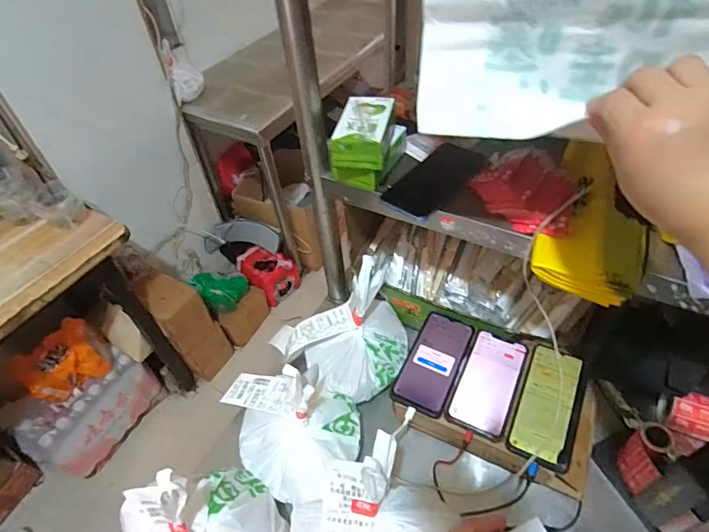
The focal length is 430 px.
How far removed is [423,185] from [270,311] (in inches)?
38.17

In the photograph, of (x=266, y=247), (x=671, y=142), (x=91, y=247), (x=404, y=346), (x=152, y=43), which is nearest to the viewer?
(x=671, y=142)

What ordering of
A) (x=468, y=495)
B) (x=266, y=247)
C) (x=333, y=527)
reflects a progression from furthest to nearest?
(x=266, y=247), (x=468, y=495), (x=333, y=527)

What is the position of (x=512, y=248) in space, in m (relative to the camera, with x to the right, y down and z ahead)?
(0.196, -0.022, 0.540)

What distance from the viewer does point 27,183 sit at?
3.573 feet

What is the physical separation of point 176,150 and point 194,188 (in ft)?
0.580

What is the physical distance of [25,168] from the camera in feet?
3.551

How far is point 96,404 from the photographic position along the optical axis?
4.466 feet

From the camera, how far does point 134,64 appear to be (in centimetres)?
126.4

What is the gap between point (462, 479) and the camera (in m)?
0.621

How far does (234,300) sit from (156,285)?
12.72 inches

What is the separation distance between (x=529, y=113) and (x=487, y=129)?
0.117ft

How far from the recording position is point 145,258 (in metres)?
1.451

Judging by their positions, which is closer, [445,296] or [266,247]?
[445,296]

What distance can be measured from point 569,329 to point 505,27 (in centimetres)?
49.6

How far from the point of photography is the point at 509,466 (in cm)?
56.1

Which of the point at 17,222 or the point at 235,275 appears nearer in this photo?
the point at 17,222

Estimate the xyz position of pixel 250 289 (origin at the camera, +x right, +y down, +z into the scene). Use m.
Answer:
(-0.434, 0.100, 1.819)

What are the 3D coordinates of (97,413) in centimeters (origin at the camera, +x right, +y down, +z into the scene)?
(-80.7, 46.3, 136.3)

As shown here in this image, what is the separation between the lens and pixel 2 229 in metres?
1.074

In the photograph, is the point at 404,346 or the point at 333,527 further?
the point at 404,346

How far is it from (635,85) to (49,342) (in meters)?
1.479

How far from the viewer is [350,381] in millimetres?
664
